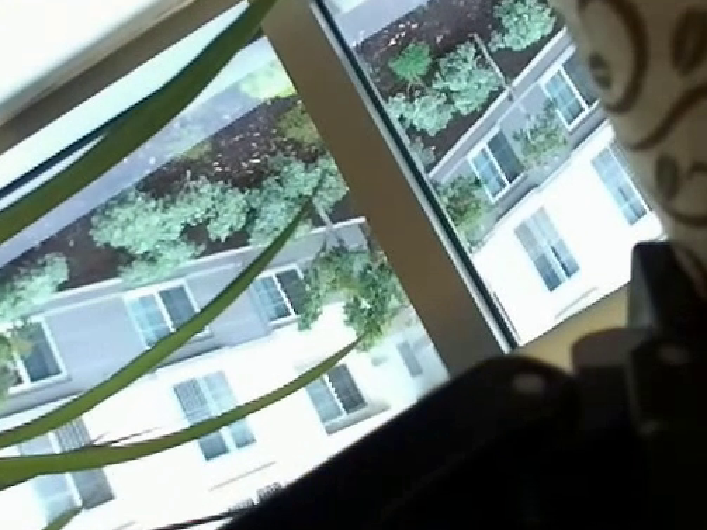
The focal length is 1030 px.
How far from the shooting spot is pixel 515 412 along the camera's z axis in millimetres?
113

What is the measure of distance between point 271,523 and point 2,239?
0.26 metres

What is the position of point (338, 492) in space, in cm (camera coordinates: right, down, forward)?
(-0.1, 2.2, 10.2)

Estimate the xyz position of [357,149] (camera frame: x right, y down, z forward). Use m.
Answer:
(0.005, -0.112, 0.998)

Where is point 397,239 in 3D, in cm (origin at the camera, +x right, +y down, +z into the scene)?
(4.2, -2.4, 97.3)

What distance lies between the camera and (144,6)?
82.3 cm

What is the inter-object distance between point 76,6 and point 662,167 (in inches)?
28.14

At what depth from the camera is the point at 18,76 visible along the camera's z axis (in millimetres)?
843

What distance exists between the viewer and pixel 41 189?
0.33m

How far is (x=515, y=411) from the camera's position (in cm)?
11.3

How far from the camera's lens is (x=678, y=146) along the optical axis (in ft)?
0.41

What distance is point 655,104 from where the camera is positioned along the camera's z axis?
0.13 meters

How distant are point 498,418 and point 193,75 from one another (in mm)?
240

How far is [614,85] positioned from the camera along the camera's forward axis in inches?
5.16

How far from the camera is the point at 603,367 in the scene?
130 millimetres
